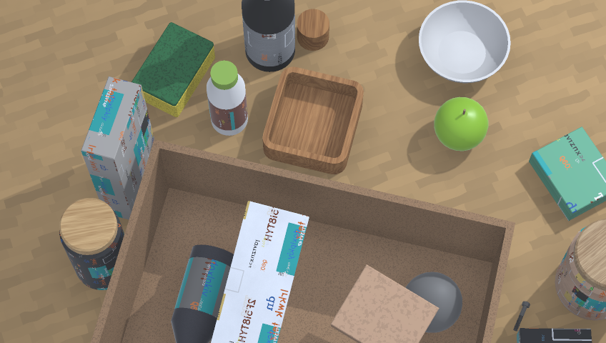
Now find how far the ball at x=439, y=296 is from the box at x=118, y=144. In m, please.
0.38 metres

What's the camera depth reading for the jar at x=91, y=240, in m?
1.48 metres

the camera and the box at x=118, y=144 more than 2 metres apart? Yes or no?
no

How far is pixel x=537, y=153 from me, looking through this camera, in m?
1.64 metres

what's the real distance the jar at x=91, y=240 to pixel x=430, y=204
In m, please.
0.36 metres

